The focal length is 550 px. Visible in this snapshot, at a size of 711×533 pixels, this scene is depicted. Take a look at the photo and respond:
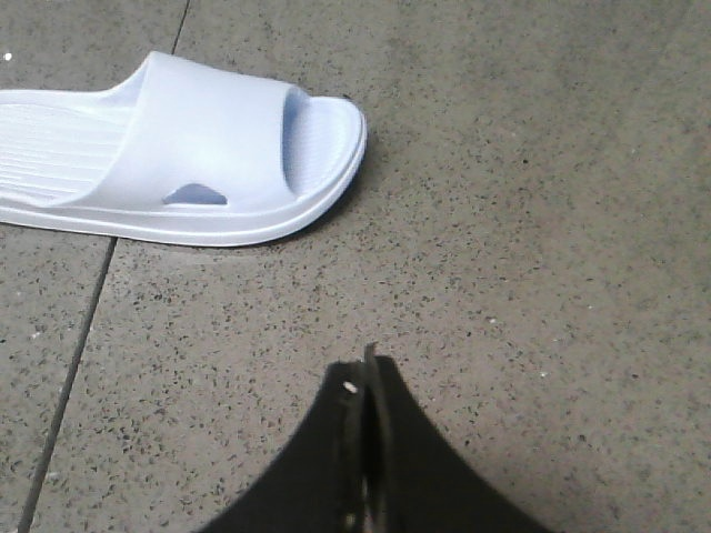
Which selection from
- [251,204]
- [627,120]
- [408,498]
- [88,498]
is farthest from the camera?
[627,120]

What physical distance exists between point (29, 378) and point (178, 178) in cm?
11.4

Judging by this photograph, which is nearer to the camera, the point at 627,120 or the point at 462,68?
the point at 627,120

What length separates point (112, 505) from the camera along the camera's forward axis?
222mm

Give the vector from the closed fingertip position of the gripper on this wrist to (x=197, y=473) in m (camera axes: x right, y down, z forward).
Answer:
(-0.068, 0.060, 0.114)

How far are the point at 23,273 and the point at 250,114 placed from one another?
0.142 metres

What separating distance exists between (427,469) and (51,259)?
10.76 inches

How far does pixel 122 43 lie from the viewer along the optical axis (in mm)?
392

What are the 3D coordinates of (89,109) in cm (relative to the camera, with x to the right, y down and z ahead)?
(-15.2, -8.4, 32.0)

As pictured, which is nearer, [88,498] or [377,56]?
[88,498]

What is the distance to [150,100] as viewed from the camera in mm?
276

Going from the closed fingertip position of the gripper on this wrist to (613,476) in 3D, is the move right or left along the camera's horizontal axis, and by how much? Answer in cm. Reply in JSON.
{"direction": "right", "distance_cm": 11.0}

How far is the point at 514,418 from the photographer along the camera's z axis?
251 mm

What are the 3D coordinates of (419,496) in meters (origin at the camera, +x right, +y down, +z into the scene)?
(0.008, 0.030, 0.067)

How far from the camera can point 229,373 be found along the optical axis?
25.6cm

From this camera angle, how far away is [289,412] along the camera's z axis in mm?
247

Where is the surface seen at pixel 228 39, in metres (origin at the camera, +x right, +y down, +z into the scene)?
(-0.090, -0.156, 0.402)

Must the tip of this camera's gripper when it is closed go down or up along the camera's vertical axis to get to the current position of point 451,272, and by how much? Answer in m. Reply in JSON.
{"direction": "up", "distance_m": 0.022}

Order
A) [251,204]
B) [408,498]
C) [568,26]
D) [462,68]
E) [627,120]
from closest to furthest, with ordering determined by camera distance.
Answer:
1. [408,498]
2. [251,204]
3. [627,120]
4. [462,68]
5. [568,26]

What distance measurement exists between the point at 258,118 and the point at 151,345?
0.421 ft

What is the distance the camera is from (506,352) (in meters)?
0.269

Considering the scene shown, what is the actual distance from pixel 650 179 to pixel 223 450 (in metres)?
0.292

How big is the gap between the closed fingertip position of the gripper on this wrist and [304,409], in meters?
0.139

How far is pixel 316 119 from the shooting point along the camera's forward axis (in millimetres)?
326

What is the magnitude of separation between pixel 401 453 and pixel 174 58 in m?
0.278

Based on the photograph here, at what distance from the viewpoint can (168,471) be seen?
0.756 ft

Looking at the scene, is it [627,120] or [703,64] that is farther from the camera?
[703,64]
